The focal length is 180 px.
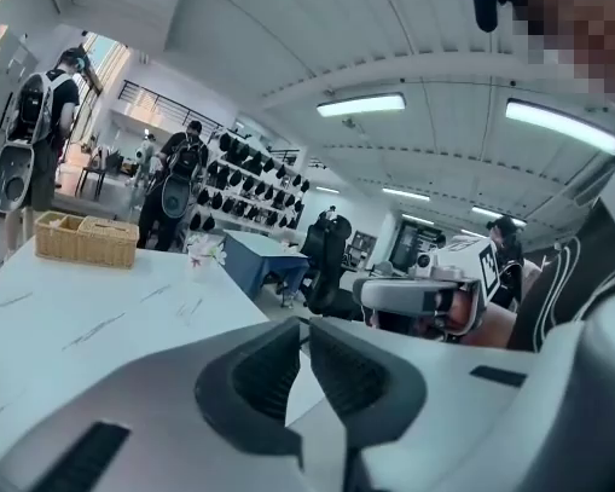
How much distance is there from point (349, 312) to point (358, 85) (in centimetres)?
272.3

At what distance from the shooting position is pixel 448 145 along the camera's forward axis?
232.2 cm

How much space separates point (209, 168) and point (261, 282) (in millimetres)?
1923

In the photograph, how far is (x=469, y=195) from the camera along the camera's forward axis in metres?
3.60

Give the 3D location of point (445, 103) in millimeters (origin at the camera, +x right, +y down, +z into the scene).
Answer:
(1735, -1713, 1542)

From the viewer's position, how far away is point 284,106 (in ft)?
9.46

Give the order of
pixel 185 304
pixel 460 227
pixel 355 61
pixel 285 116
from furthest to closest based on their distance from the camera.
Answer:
pixel 460 227 → pixel 285 116 → pixel 355 61 → pixel 185 304

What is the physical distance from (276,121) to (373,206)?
3486 mm

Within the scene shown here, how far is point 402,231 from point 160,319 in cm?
590.2

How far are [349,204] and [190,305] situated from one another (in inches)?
208.95

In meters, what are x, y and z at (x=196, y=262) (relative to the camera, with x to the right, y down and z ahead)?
(-0.352, 0.059, 0.526)

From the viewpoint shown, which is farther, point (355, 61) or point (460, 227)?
point (460, 227)

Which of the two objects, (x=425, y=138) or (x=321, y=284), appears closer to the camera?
(x=321, y=284)

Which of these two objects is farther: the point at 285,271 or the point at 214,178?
the point at 214,178

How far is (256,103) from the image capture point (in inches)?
114.29

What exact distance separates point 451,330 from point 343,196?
553.7cm

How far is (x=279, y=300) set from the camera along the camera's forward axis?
2302 mm

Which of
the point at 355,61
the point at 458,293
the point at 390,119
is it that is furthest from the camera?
the point at 390,119

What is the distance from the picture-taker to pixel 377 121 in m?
2.51

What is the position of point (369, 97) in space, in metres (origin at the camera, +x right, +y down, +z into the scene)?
(0.725, -1.684, 1.635)

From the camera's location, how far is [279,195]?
3.46 m

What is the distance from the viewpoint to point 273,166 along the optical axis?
121.65 inches

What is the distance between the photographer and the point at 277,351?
84 mm
